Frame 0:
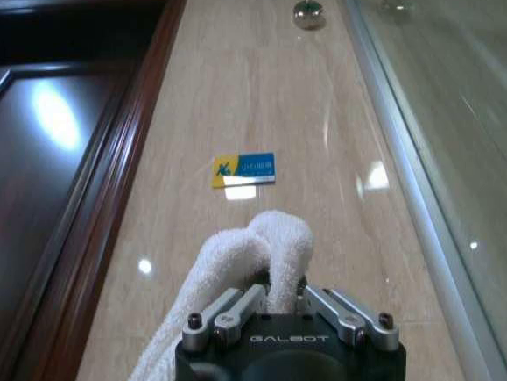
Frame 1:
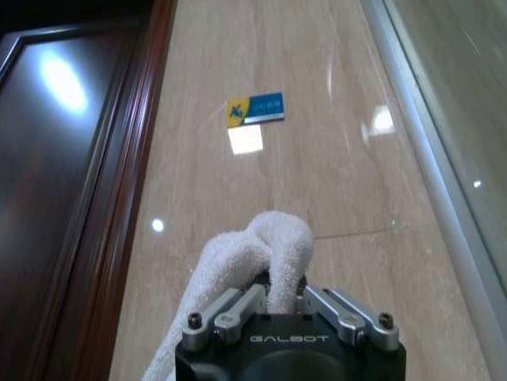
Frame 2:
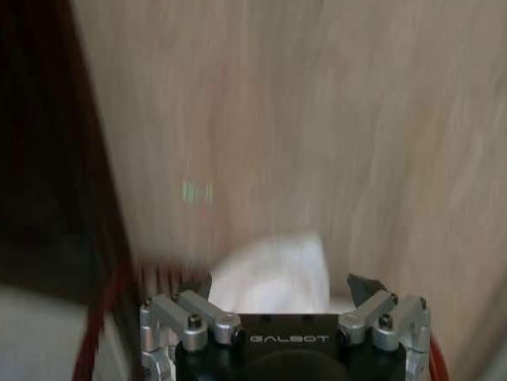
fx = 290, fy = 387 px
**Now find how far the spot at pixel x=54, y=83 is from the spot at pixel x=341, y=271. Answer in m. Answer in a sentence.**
Measured point to point, the spot at pixel x=341, y=271 and the spot at pixel x=54, y=83 are 0.351 metres apart.

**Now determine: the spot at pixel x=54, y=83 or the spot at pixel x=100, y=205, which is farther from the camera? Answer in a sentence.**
Given the spot at pixel x=54, y=83 and the spot at pixel x=100, y=205, the farther one from the lens is the spot at pixel x=100, y=205.

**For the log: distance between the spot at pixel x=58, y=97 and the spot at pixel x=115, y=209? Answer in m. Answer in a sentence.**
The 3D distance between the spot at pixel x=58, y=97 and the spot at pixel x=115, y=209 comes to 0.112 metres.

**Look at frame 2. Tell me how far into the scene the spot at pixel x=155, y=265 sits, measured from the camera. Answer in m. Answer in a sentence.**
Looking through the camera, the spot at pixel x=155, y=265 is about 0.385 metres away.

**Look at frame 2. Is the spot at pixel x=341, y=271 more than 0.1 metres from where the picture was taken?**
Yep.

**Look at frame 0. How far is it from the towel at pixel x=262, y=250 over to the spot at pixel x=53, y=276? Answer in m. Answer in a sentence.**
The direct distance between the towel at pixel x=262, y=250 and the spot at pixel x=53, y=276 works out to 0.564 metres.

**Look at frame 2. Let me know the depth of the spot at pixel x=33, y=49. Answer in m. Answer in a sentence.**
The distance between the camera and the spot at pixel x=33, y=49 comes out to 0.293 metres.

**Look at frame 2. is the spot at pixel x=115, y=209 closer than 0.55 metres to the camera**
Yep.

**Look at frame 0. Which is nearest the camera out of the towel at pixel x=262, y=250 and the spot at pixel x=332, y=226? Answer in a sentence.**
Of the towel at pixel x=262, y=250 and the spot at pixel x=332, y=226, the shallower in depth is the towel at pixel x=262, y=250.

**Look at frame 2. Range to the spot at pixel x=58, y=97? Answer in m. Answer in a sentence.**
Measured from the camera, the spot at pixel x=58, y=97 is 0.311 metres away.

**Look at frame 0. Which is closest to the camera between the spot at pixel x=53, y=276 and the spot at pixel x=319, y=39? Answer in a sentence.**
Of the spot at pixel x=319, y=39 and the spot at pixel x=53, y=276, the one nearer the lens is the spot at pixel x=53, y=276.

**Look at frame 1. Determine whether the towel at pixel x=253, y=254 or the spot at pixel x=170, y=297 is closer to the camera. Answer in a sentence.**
Looking at the towel at pixel x=253, y=254 and the spot at pixel x=170, y=297, the camera sits closer to the towel at pixel x=253, y=254.

